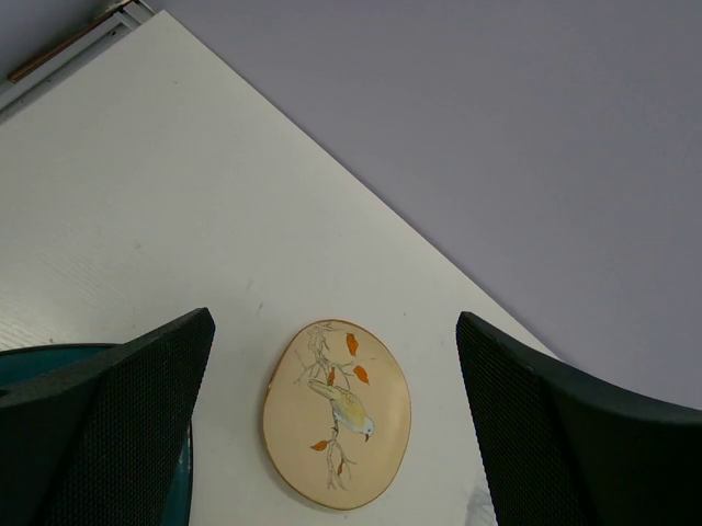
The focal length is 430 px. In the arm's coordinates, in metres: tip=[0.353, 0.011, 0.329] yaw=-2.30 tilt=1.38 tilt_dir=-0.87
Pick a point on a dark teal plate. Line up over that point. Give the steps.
Dark teal plate: at (20, 364)
Going straight down, the gripper lands at: (133, 407)
Error right in the image ≈ -0.091 m
Error up in the image ≈ 0.022 m
Image right, in the arm's axes = (cos(yaw), sin(yaw)) = (cos(-2.30), sin(-2.30)) = (-0.666, -0.746)
Image up, in the arm's axes = (-sin(yaw), cos(yaw)) = (0.746, -0.666)
Move = error right × image right + error up × image up = -0.091 × (-0.666, -0.746) + 0.022 × (0.746, -0.666) = (0.077, 0.053) m
Target = tip + move = (0.353, 0.011) + (0.077, 0.053) = (0.430, 0.064) m
Length of the move = √(0.077² + 0.053²) = 0.093 m
Lined up to begin with (within 0.02 m)? 0.093 ≥ 0.02, so no
